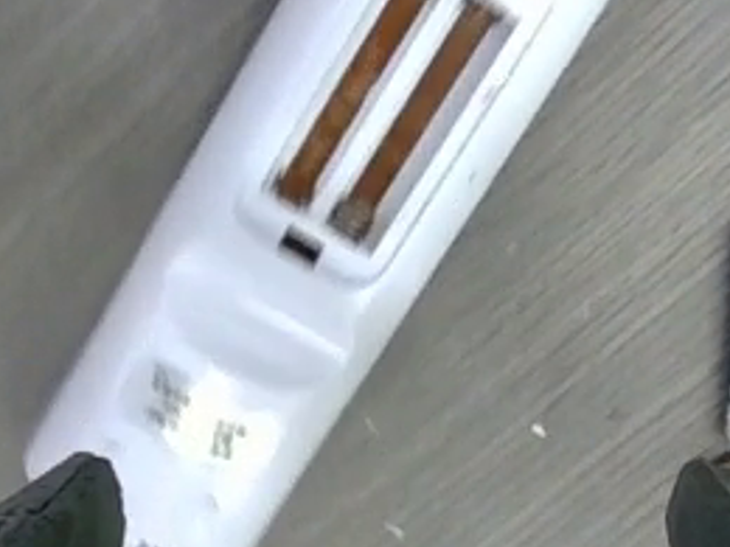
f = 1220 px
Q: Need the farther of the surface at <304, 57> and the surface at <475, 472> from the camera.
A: the surface at <475, 472>
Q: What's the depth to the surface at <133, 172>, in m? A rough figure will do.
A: around 0.22 m
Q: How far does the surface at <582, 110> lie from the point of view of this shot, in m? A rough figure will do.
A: around 0.22 m
